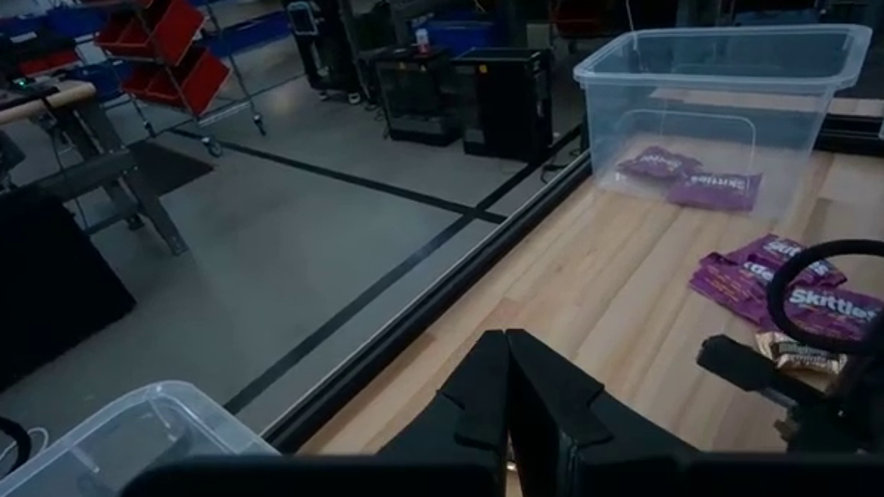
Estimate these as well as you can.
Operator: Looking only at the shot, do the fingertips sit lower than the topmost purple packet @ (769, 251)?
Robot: Yes.
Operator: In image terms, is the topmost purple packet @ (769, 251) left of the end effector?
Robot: no
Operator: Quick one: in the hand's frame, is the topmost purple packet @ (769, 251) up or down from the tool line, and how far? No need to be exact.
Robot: 8 centimetres down.
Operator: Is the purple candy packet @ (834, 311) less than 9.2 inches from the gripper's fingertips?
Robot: no
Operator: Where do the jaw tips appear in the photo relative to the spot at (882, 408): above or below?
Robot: Above.
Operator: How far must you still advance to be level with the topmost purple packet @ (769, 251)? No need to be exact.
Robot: About 32 centimetres.
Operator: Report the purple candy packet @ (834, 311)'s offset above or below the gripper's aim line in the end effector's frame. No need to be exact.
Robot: 10 centimetres down.
